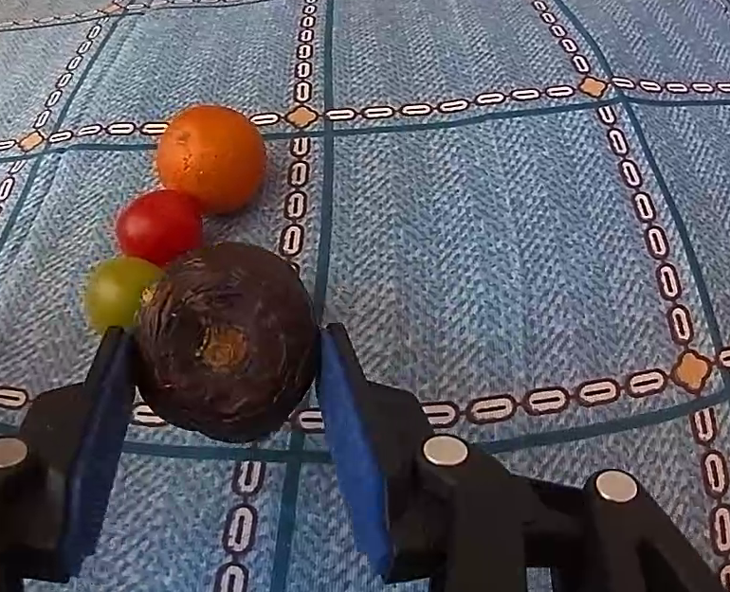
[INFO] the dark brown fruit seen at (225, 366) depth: 11.2 cm
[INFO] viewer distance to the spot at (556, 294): 17.6 cm
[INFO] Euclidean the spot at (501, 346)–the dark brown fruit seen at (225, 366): 8.6 cm
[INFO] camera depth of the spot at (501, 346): 16.7 cm
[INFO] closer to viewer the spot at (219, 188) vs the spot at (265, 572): The spot at (265, 572)
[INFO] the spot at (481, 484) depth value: 8.1 cm
